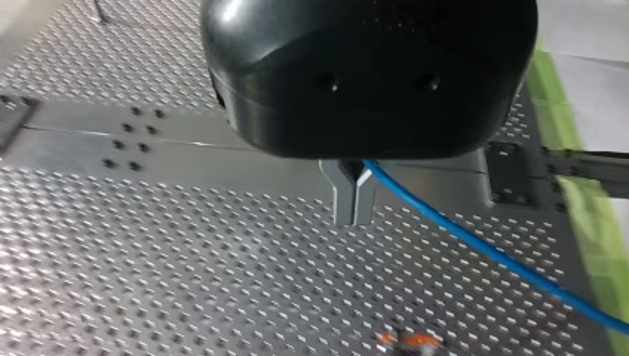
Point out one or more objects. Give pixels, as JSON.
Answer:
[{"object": "blue cable", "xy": [475, 245]}]

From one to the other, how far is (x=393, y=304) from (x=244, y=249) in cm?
16.3

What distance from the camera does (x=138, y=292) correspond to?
0.434 metres

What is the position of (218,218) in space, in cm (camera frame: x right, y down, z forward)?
(-11.0, 2.9, 49.0)

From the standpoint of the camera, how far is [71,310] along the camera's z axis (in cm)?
42.0

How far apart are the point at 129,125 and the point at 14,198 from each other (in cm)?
15.1

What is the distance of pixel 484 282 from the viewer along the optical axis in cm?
46.4

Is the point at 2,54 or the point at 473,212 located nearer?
the point at 473,212

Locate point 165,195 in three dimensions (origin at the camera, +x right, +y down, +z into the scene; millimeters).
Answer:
(-174, 3, 508)

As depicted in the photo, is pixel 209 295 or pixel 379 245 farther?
pixel 379 245

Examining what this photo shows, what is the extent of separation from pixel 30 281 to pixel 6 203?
0.353ft

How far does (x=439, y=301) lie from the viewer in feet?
1.465

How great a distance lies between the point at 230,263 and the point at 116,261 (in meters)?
0.113

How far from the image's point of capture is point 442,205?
518mm

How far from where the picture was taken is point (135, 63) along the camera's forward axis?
64.5cm

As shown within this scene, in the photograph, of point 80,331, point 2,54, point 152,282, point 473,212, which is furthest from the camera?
point 2,54

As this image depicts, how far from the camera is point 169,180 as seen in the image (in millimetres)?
519

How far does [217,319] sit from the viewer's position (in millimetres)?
423
